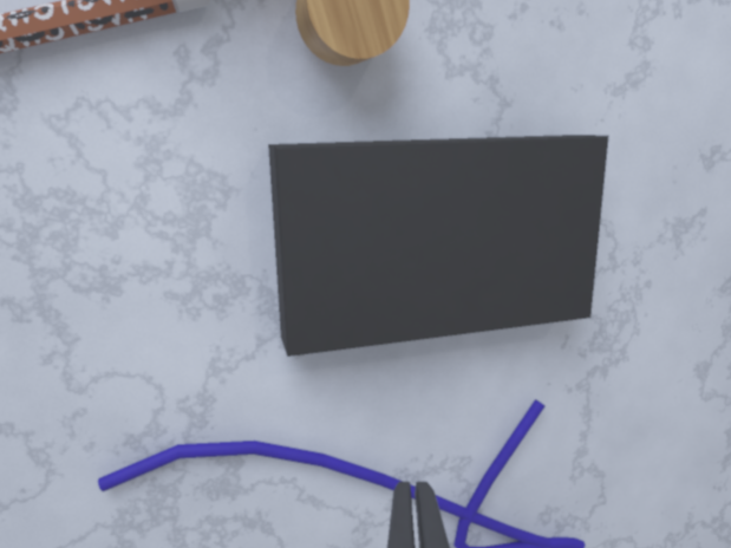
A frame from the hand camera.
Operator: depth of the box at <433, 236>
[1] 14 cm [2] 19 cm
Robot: 2
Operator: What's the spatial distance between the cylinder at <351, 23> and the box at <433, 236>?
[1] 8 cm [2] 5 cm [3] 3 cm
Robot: 1
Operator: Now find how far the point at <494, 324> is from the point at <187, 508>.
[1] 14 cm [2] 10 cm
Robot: 1
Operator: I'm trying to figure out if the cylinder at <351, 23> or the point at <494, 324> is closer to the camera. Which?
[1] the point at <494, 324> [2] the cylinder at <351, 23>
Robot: 2
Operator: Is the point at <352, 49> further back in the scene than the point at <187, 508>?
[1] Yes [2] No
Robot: 2
